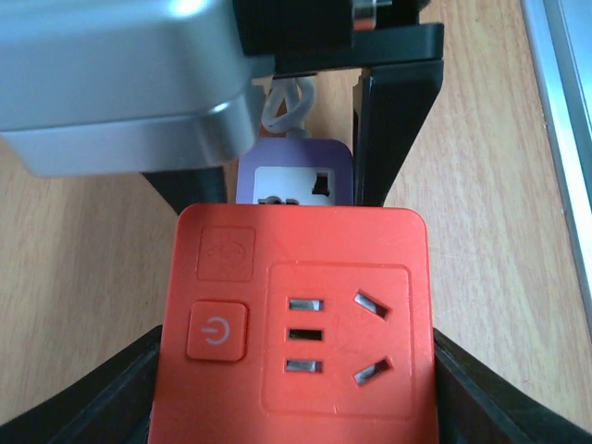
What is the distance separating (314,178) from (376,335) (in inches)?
3.30

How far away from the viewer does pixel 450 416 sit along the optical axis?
7.6 centimetres

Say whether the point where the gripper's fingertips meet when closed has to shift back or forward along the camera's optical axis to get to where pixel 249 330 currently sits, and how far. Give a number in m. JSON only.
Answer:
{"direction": "back", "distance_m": 0.017}

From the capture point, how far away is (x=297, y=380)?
0.247 feet

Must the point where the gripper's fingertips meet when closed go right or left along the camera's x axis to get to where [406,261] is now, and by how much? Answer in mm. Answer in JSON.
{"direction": "right", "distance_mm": 25}

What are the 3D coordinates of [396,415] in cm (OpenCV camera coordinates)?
(2.1, 4.0, 7.3)

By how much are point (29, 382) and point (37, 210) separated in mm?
86

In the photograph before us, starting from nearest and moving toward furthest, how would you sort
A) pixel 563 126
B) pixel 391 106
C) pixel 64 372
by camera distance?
pixel 391 106
pixel 64 372
pixel 563 126

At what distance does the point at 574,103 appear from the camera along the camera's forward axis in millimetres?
195

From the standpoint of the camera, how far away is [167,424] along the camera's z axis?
0.247ft

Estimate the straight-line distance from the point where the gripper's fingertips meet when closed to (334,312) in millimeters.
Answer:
24

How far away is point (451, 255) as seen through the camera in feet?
0.577

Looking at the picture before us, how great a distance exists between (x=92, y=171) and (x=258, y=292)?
0.041 meters

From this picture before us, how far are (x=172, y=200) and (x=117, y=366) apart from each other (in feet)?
0.234

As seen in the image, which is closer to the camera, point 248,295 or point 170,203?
point 248,295

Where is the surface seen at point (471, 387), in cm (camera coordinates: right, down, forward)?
(3.3, 3.1, 6.6)

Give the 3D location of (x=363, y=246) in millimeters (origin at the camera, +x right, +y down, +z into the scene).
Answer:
(16, 6, 82)

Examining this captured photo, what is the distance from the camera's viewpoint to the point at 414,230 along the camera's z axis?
82 mm

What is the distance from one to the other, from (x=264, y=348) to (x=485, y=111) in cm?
18.5

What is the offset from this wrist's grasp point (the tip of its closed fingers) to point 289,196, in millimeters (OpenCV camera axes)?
(-2, -43, 52)

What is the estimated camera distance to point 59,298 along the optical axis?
7.03 inches

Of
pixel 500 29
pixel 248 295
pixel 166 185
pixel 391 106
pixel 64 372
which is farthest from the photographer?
pixel 500 29

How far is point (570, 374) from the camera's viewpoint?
159 millimetres

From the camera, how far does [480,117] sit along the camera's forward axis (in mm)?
196

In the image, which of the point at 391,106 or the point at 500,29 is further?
the point at 500,29

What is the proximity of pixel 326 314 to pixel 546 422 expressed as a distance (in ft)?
0.132

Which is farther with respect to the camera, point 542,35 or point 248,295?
point 542,35
